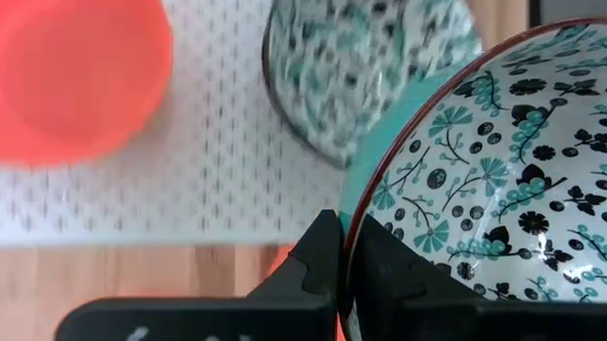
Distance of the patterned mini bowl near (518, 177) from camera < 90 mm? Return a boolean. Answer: False
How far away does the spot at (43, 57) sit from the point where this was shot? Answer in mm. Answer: 205 mm.
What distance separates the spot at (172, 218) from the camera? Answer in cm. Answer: 21.6 cm.
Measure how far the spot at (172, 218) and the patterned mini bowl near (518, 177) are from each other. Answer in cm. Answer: 18.9 cm.
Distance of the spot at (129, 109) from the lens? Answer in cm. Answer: 21.3 cm.
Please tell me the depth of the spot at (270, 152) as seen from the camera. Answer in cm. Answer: 23.0 cm.
